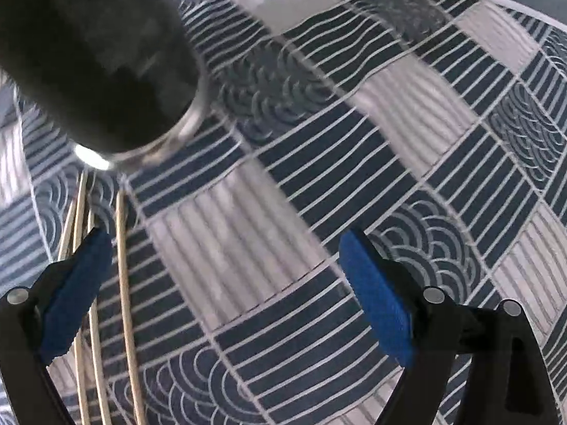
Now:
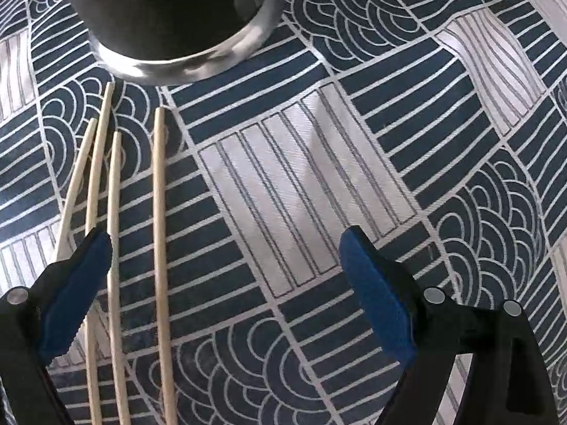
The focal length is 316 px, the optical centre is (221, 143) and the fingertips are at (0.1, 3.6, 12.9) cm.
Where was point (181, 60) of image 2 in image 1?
[133, 154]
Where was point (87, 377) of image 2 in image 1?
[79, 398]
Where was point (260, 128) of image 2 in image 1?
[193, 204]
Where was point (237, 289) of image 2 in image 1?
[182, 326]
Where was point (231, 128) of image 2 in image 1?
[172, 205]
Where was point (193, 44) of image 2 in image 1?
[136, 139]
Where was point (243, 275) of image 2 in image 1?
[185, 315]
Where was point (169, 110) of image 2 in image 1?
[127, 195]
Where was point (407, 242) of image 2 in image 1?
[318, 284]
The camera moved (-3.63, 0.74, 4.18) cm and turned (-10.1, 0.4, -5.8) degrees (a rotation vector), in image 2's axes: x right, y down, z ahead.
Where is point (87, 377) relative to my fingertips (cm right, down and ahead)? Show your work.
In image 1: (79, 398)
Lens distortion: too large to triangulate
Estimated depth ~ 11.0 cm
Right of the camera ~ -6.4 cm
Down from the camera ~ 11.2 cm
From the fingertips = (right, down, depth) - fingertips = (-6.4, 11.2, 11.0) - (0.1, 3.6, 12.9) = (-6.5, 7.6, -1.9) cm
Is that point where the fingertips would close? no
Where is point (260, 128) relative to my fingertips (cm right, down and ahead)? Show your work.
In image 1: (193, 204)
Lens distortion: small
With the camera's turn undone = (193, 204) rotated by (10.1, -0.4, 5.8) degrees = (188, 144)
Shift in x = 188 - 260 = -72 px
Pixels from centre = 188 - 221 = -33 px
Depth = (focal length * move right - pixels from centre * move ahead) / shift = (316 * (-3.63) - (-33) * 4.18) / (-72) = (-1147.08 - (-137.94)) / (-72) = -1009.14 / (-72) = 14.0 cm
Right of the camera = (x - centre x) * depth / focal length = (260 - 221) * 14.0 / 316 = 1.7 cm
Down from the camera = (y - centre y) * depth / focal length = (128 - 143) * 14.0 / 316 = -0.7 cm
From the fingertips = (right, down, depth) - fingertips = (1.7, -0.7, 14.0) - (0.1, 3.6, 12.9) = (1.6, -4.3, 1.1) cm
Is that point where the fingertips would close? no
